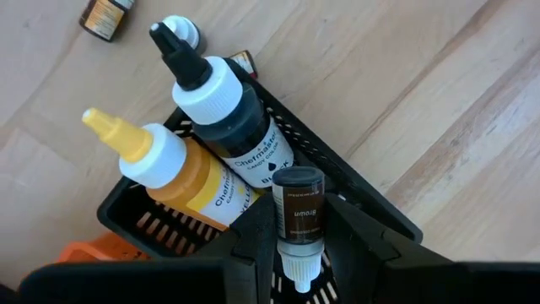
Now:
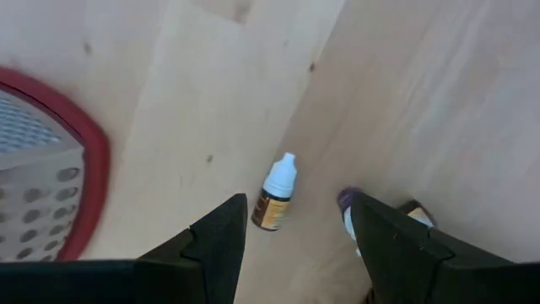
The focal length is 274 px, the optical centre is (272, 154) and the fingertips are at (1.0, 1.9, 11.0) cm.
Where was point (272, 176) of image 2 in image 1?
out of view
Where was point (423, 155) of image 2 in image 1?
out of view
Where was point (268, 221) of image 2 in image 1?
[93, 21]
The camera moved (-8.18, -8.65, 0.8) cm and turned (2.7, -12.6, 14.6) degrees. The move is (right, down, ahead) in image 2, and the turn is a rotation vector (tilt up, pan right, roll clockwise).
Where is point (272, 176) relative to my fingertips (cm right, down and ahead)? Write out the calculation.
Match in image 1: out of view, so can't triangulate
Depth by eye ≈ 15.9 cm
Right of the camera = (x - centre x) × depth / focal length = (272 - 272) × 15.9 / 274 = 0.0 cm
Down from the camera = (y - centre y) × depth / focal length = (176 - 154) × 15.9 / 274 = 1.3 cm
Offset = (right, down, depth) - fingertips = (0.0, 1.3, 15.9) - (1.0, 1.9, 11.0) = (-1.0, -0.6, 4.9) cm
Between the fingers? no
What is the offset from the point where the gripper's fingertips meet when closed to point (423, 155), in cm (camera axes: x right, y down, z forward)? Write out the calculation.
Match in image 1: out of view, so can't triangulate
Depth by eye ≈ 15.7 cm
Right of the camera ≈ 8.8 cm
Down from the camera ≈ 0.0 cm
Offset = (right, down, depth) - fingertips = (8.8, 0.0, 15.7) - (1.0, 1.9, 11.0) = (7.8, -1.9, 4.7) cm
Between the fingers? no
